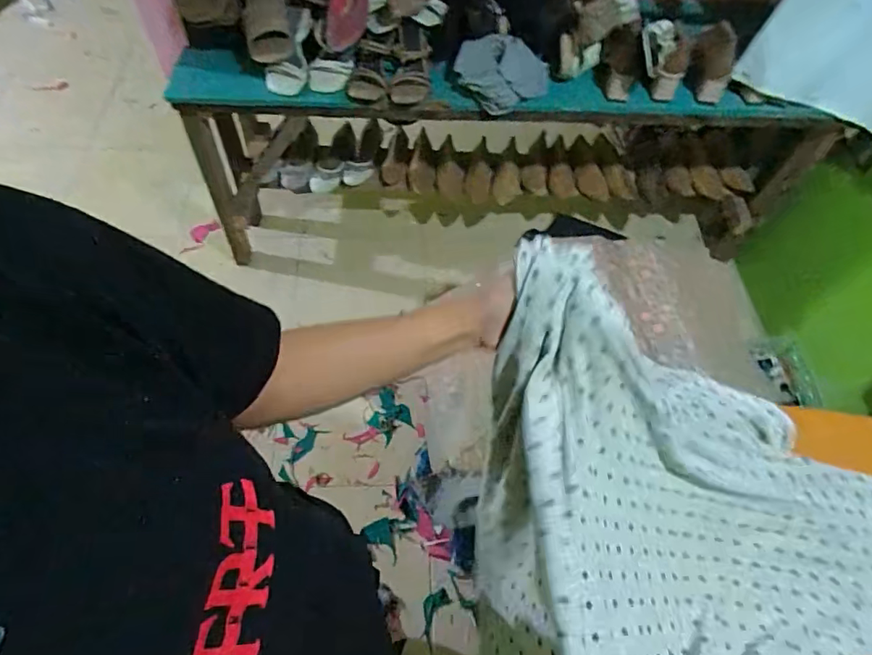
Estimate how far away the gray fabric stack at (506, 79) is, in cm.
114.3
